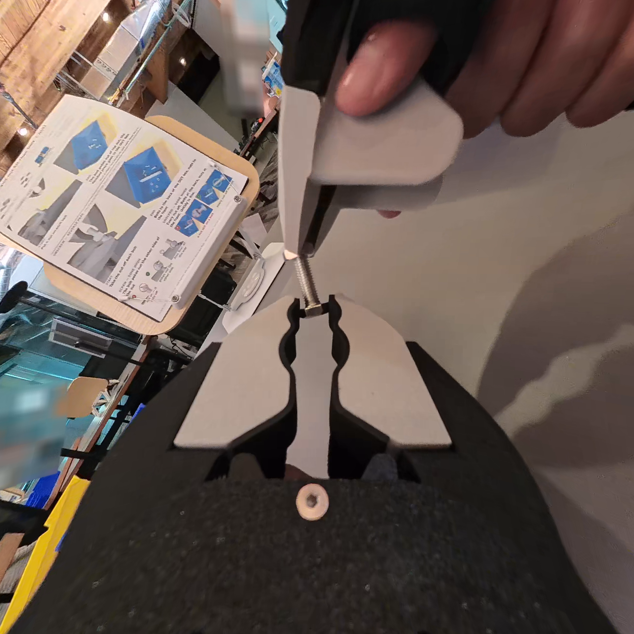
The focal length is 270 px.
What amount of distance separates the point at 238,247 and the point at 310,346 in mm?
2506

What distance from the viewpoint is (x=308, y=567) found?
0.136ft

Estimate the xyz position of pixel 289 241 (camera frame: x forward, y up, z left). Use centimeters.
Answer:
(11.2, 3.2, 1.1)

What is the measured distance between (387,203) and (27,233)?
23.44 inches

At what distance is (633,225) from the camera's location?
0.473 ft

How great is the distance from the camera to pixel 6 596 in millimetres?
528

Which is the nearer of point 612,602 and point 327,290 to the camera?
point 612,602

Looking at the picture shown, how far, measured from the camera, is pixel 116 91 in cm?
454.7

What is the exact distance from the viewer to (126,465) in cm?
5.8

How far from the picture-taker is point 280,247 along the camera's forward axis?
22.42 inches

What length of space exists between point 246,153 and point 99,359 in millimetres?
3152

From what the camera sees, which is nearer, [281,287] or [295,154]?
[295,154]

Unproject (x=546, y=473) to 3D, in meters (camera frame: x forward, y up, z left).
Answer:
(0.125, -0.073, -0.108)

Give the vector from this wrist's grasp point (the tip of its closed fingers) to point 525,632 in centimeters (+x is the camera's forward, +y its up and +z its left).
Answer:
(-10.7, -5.2, -3.0)

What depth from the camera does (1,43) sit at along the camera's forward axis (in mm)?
3063

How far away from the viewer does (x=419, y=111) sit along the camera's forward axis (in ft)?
0.272

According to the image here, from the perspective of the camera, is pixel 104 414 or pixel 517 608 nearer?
pixel 517 608

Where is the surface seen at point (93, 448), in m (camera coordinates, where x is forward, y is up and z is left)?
(2.161, -1.072, 1.815)

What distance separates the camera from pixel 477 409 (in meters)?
0.071

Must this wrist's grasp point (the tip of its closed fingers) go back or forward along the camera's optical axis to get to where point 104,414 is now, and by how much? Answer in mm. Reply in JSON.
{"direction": "forward", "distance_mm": 1937}

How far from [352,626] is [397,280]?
24.7 centimetres

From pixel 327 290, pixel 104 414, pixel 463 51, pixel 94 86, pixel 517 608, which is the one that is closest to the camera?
pixel 517 608

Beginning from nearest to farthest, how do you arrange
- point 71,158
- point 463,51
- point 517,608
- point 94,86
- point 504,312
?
point 517,608, point 463,51, point 504,312, point 71,158, point 94,86

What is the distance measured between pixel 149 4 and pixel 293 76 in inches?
262.48

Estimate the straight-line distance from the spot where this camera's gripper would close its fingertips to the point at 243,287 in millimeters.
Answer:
533

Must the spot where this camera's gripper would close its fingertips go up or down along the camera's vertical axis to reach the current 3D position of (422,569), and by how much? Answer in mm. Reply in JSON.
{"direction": "down", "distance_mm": 49}

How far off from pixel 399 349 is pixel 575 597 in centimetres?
6.1
